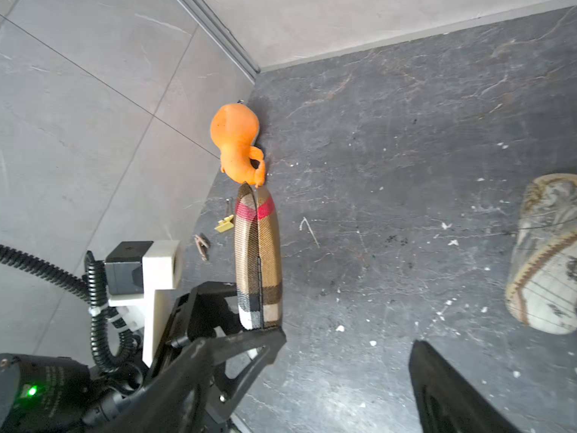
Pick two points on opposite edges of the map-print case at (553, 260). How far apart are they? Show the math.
Physical span ≈ 15.9 cm
Edges: (541, 331), (568, 173)
Apparent span = √((568 − 541)² + (331 − 173)²) = 160 px
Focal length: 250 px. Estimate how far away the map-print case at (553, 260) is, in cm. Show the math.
Distance from the camera = focal length × physical span ÷ apparent span = 250 × 15.9 ÷ 160 = 24.8 cm
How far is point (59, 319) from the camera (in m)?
0.551
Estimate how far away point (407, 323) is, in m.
0.337
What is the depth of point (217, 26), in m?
0.695
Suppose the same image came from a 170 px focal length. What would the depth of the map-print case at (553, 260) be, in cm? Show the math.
Distance from the camera = focal length × physical span ÷ apparent span = 170 × 15.9 ÷ 160 = 16.9 cm
